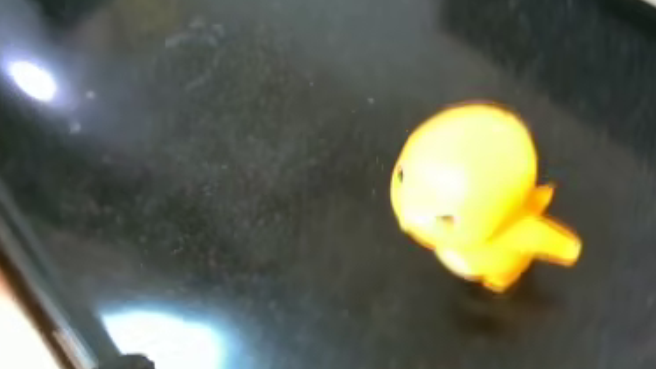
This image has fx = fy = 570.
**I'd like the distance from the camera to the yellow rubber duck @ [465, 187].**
The depth is 0.246m.

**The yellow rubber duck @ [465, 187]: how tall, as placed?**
It stands 0.132m high.

